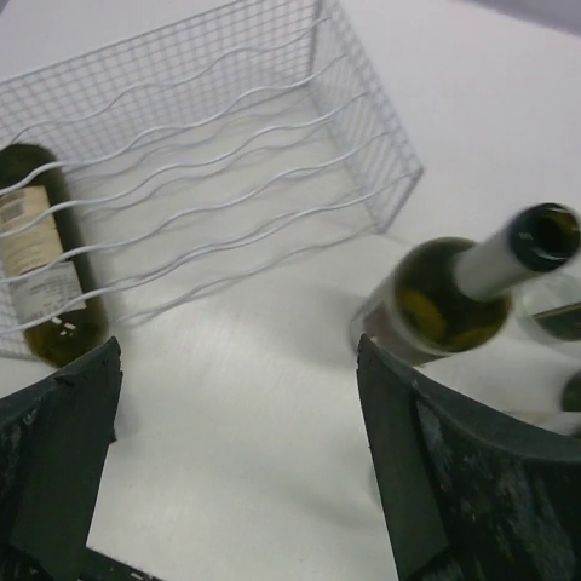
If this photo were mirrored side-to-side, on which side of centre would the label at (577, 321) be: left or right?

Left.

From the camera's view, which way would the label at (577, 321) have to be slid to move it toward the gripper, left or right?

Left.

